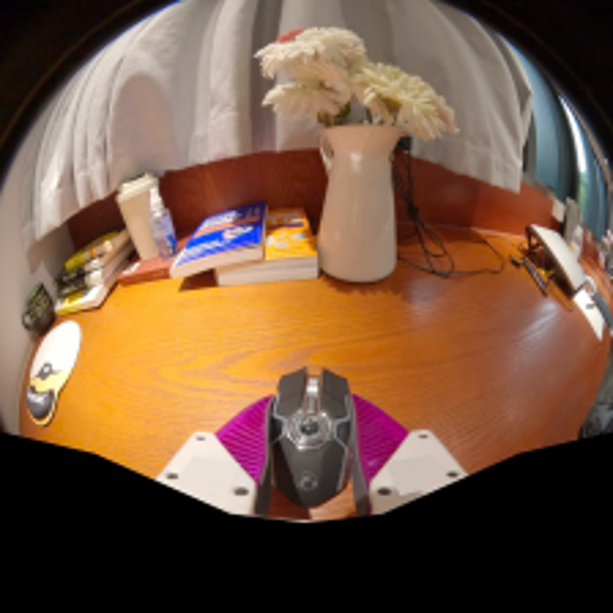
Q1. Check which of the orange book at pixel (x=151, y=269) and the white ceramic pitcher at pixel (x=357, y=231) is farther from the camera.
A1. the orange book

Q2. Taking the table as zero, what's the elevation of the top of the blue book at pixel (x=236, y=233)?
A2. approximately 64 mm

